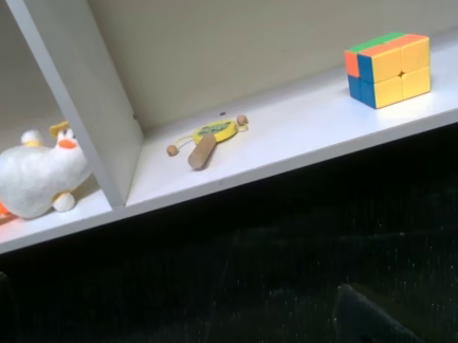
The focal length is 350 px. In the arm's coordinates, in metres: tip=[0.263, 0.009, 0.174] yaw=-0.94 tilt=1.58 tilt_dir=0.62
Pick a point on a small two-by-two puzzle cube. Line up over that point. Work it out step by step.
Small two-by-two puzzle cube: pixel (387, 61)
Going straight down, the gripper lands: below the image
Offset right in the image ≈ 0.175 m
Offset up in the image ≈ 0.241 m
Image right, in the arm's axes = (cos(yaw), sin(yaw)) = (cos(-0.94), sin(-0.94)) = (0.590, -0.808)
Image up, in the arm's axes = (-sin(yaw), cos(yaw)) = (0.808, 0.590)
Move = offset right × image right + offset up × image up = 0.175 × (0.590, -0.808) + 0.241 × (0.808, 0.590) = (0.298, 0.001) m
Goal = tip + move = (0.263, 0.009) + (0.298, 0.001) = (0.561, 0.010) m
Distance to move = √(0.298² + 0.001²) = 0.298 m
Lined up already (within 0.02 m)? 0.298 ≥ 0.02, so no
